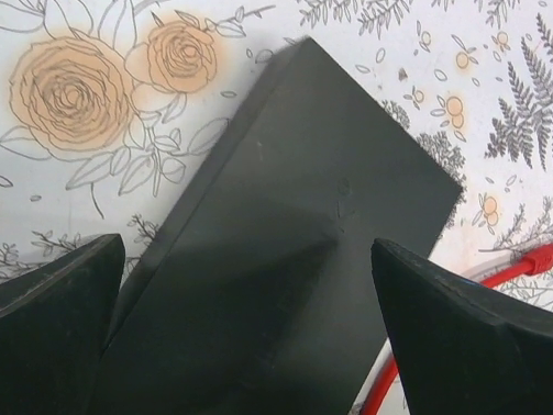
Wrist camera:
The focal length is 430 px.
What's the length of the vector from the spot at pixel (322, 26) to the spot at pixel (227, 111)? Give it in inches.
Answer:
Approximately 2 in
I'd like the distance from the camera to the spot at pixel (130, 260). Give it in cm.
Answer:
Approximately 15 cm
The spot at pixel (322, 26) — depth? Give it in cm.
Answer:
Approximately 18 cm
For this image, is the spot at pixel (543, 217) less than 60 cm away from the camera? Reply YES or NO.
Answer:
YES
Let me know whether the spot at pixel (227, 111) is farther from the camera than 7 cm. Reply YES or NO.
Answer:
YES
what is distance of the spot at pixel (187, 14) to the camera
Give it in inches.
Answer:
Approximately 6 in
